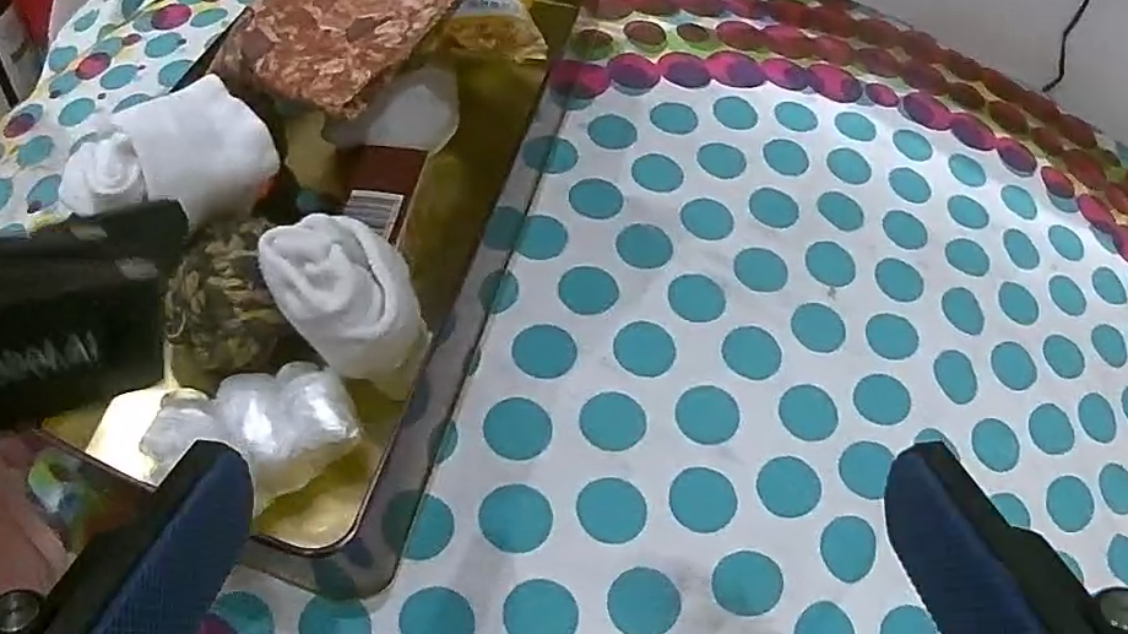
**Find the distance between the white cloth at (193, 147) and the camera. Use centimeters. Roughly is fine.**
Somewhere near 23 cm.

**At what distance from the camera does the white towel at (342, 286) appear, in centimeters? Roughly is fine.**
The camera is 22 cm from the white towel at (342, 286).

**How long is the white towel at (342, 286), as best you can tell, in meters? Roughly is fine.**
I'd say 0.06 m.

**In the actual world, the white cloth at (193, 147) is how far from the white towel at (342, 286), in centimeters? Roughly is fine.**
Somewhere around 8 cm.

